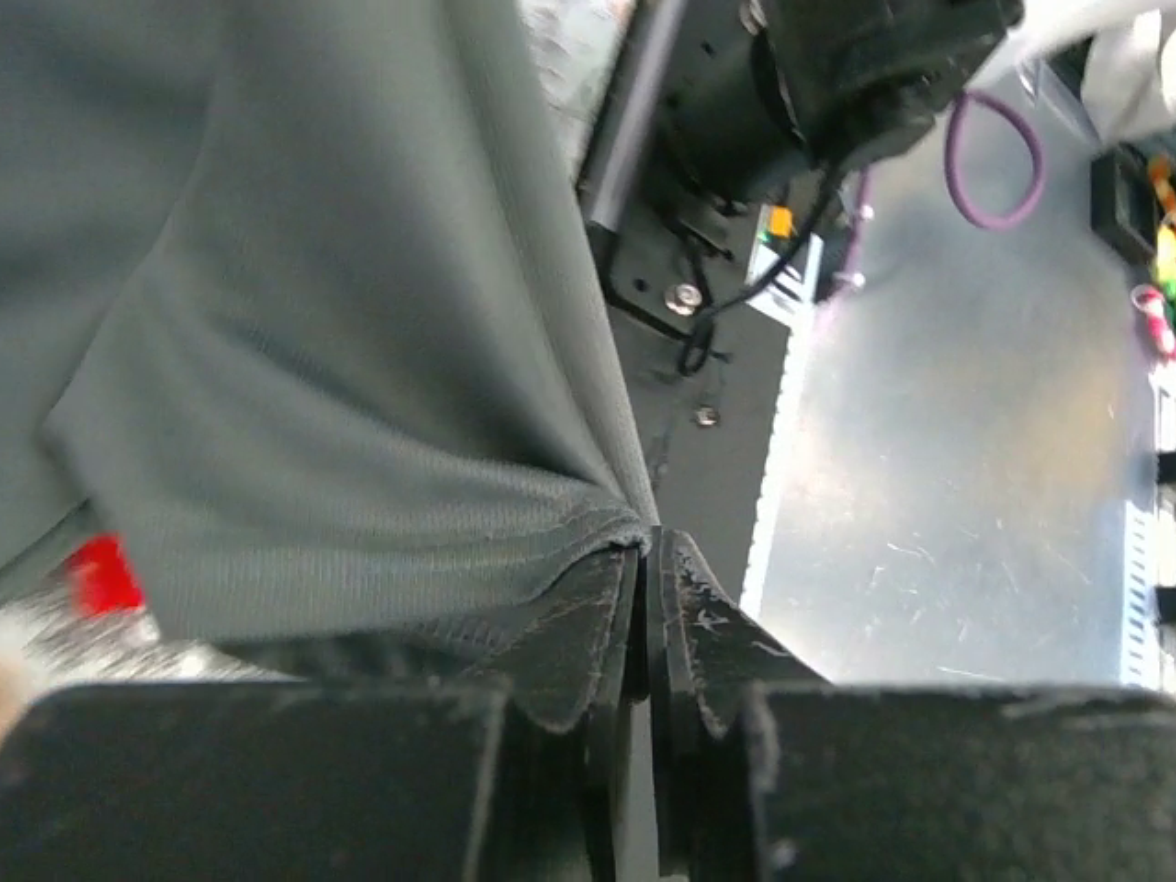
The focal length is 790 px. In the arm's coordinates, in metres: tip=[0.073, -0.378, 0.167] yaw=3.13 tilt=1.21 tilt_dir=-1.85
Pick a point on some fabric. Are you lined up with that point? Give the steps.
Fabric: pixel (219, 179)
Going straight down, the gripper lands at: (406, 593)
Gap right in the picture ≈ -0.074 m
Gap up in the picture ≈ 0.110 m
Picture right, in the arm's axes = (cos(yaw), sin(yaw)) = (cos(3.13), sin(3.13)) = (-1.000, 0.012)
Picture up, in the arm's axes = (-sin(yaw), cos(yaw)) = (-0.012, -1.000)
Move = gap right · picture right + gap up · picture up = -0.074 · (-1.000, 0.012) + 0.110 · (-0.012, -1.000) = (0.073, -0.111) m
New position = tip + move = (0.073, -0.378) + (0.073, -0.111) = (0.146, -0.489) m
Length of the move = √(0.073² + (-0.111)²) = 0.133 m
Lined up (within 0.02 m)? 0.133 ≥ 0.02, so no
